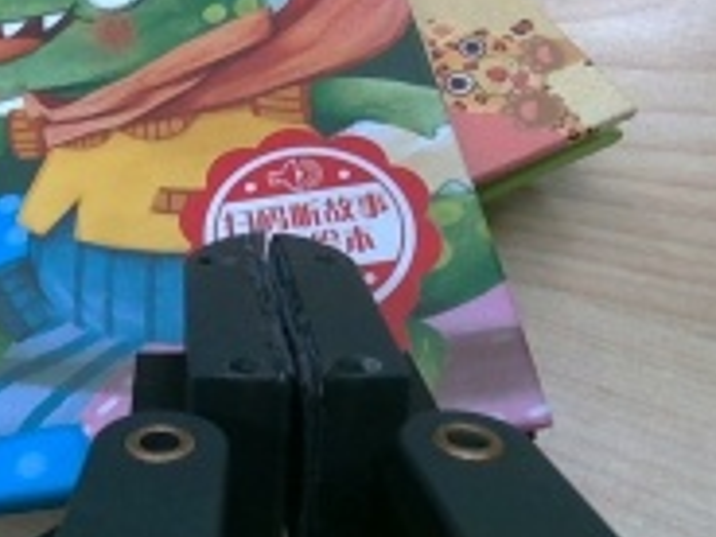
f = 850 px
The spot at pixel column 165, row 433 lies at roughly 6.9cm from the camera.
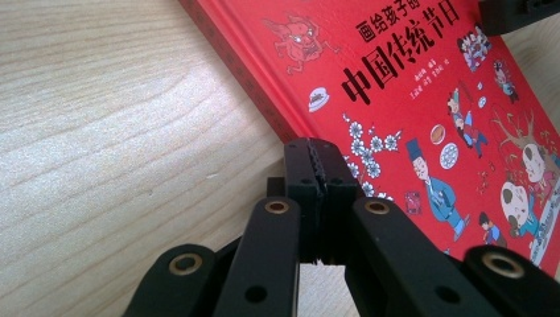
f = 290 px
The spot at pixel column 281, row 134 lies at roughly 11.0cm from the camera.
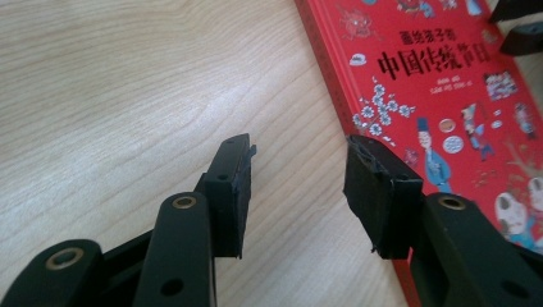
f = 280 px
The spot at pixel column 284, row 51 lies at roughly 15.2cm from the camera.
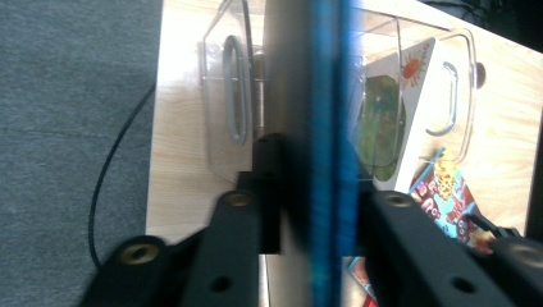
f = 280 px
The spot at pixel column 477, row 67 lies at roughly 51.1cm from the camera.
